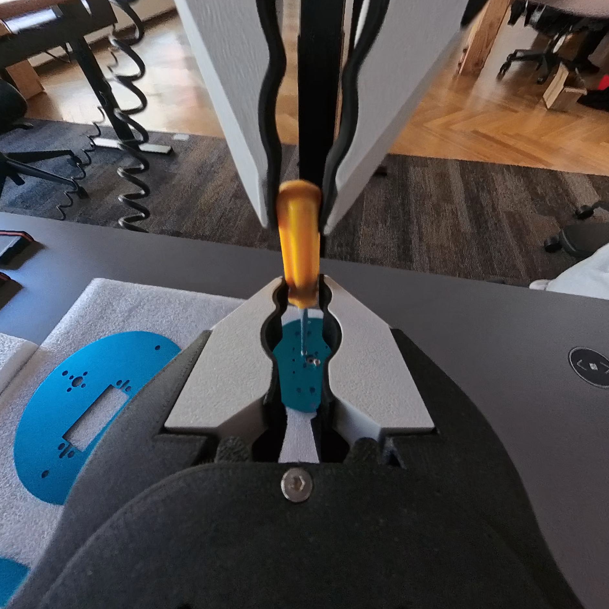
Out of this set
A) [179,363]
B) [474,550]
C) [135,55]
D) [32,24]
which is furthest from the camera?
[32,24]

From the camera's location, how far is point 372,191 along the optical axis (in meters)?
1.531

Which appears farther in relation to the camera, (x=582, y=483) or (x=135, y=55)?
(x=135, y=55)

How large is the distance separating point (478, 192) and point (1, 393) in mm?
1961

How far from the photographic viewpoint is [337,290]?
0.118m

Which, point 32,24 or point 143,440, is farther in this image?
point 32,24

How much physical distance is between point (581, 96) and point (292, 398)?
3607 millimetres

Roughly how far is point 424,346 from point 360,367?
0.545 feet

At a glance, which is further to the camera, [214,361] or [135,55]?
[135,55]

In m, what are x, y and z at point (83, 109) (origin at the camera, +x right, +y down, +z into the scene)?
(-1.806, -1.596, 2.125)

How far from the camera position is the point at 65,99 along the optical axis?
223.2cm

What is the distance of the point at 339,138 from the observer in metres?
0.085

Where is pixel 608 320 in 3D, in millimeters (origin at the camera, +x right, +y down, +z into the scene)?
(274, 14, 235)

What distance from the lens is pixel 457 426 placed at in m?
0.064

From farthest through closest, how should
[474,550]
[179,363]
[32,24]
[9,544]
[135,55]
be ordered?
1. [32,24]
2. [135,55]
3. [9,544]
4. [179,363]
5. [474,550]

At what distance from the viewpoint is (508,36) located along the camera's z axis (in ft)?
10.601

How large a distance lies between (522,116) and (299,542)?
3.096 m

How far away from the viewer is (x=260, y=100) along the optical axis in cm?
7.0

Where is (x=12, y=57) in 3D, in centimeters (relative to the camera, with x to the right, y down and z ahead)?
(-98.0, -83.0, 87.2)

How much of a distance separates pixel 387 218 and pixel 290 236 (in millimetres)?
1438

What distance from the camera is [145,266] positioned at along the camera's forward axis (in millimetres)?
276

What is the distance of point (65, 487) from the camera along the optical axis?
16.7 centimetres

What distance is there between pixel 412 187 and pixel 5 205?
228.7 centimetres
